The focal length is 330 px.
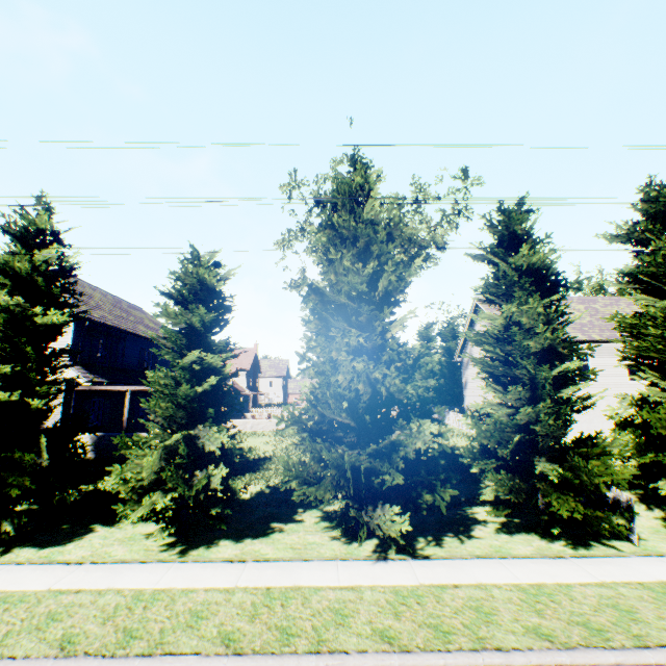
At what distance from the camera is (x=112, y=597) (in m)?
6.80

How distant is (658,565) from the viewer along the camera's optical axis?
26.1 feet

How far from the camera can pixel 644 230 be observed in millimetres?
11680

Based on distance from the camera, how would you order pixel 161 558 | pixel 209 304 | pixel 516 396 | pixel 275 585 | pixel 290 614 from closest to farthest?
1. pixel 290 614
2. pixel 275 585
3. pixel 161 558
4. pixel 516 396
5. pixel 209 304

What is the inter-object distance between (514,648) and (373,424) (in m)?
6.10

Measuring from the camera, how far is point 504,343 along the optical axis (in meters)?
11.0

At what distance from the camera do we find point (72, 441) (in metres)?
10.3

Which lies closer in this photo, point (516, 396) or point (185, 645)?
point (185, 645)

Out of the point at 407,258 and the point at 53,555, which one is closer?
the point at 53,555

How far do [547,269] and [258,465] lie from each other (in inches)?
583

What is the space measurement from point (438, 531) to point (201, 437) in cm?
774

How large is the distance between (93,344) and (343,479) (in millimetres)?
17851

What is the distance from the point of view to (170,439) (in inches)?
361

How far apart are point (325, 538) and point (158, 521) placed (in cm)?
467

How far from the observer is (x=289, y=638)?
18.5ft

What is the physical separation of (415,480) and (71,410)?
18.0 m

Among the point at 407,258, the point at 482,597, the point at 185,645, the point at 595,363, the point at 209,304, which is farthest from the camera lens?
the point at 407,258

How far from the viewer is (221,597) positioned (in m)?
6.77

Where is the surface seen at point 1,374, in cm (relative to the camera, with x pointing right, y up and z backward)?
(-961, -119, -966)

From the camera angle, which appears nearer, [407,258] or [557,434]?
[557,434]

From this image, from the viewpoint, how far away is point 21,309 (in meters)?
10.7

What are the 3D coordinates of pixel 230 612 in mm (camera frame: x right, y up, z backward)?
(-1944, -5300, -6316)

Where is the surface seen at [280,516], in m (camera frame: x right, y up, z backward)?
(-1.82, -6.36, -11.52)
